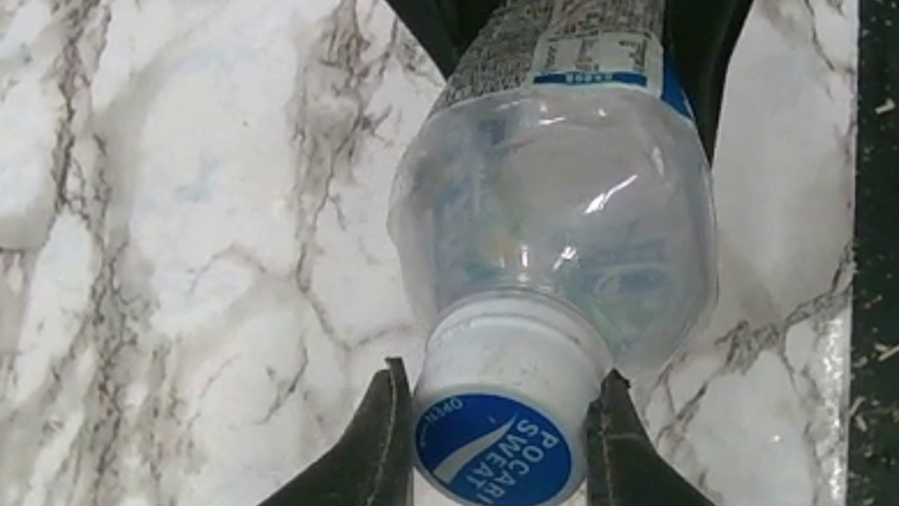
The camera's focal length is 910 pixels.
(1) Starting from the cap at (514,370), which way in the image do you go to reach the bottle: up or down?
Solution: up
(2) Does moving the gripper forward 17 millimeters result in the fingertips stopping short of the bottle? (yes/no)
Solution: yes
